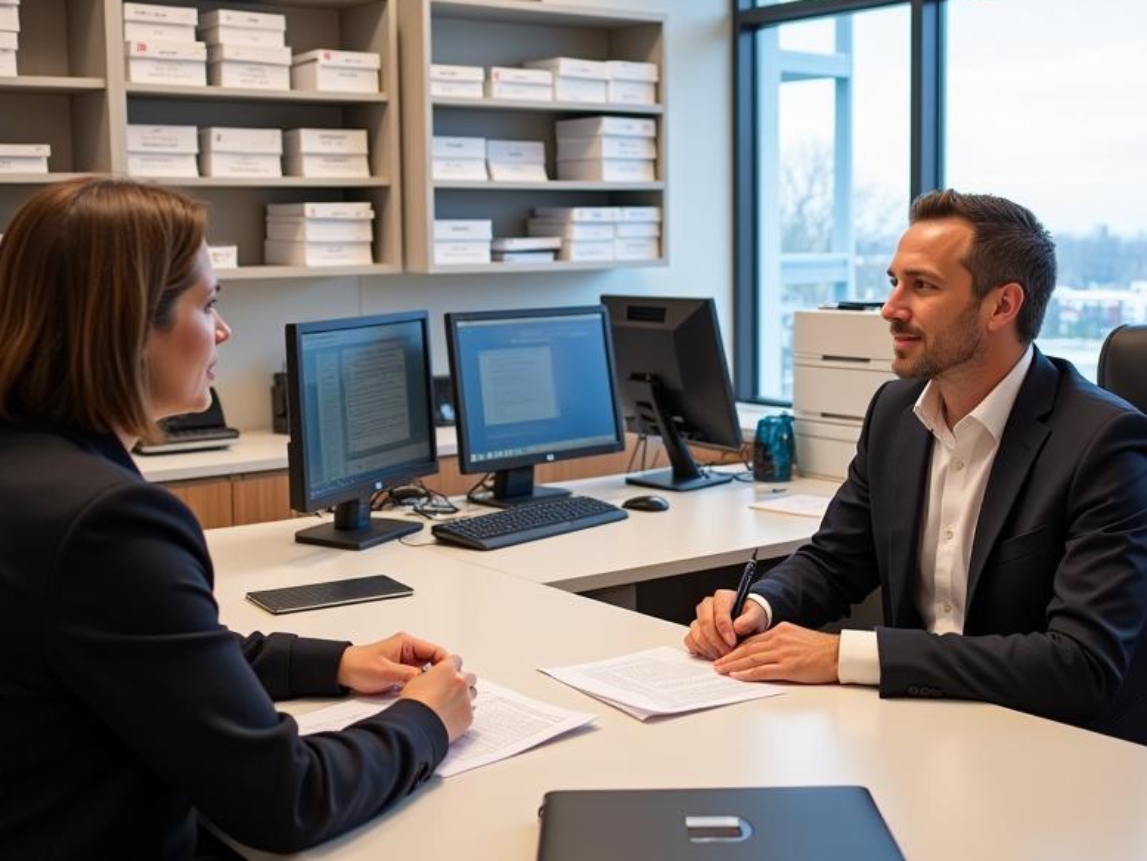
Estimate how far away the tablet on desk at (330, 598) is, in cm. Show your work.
Edges: (252, 604), (403, 583)
Physical size ≈ 25.0 cm
Apparent size = √((403 - 252)² + (604 - 583)²) = 152 px
Focal length ≈ 1520 px
Distance from the camera = focal length · physical size / apparent size = 1520 · 25.0 / 152 = 250.0 cm
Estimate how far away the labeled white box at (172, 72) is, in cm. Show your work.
Edges: (127, 71), (207, 75)
Physical size ≈ 22.2 cm
Apparent size = √((207 - 127)² + (75 - 71)²) = 80 px
Distance from the camera = focal length · physical size / apparent size = 1520 · 22.2 / 80 = 421.8 cm
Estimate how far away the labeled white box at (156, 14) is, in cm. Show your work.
Edges: (123, 12), (198, 16)
Physical size ≈ 20.9 cm
Apparent size = √((198 - 123)² + (16 - 12)²) = 75 px
Distance from the camera = focal length · physical size / apparent size = 1520 · 20.9 / 75 = 423.6 cm
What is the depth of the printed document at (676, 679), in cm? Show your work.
Edges: (543, 670), (779, 692)
Physical size ≈ 30.9 cm
Apparent size = √((779 - 543)² + (692 - 670)²) = 237 px
Distance from the camera = focal length · physical size / apparent size = 1520 · 30.9 / 237 = 198.2 cm
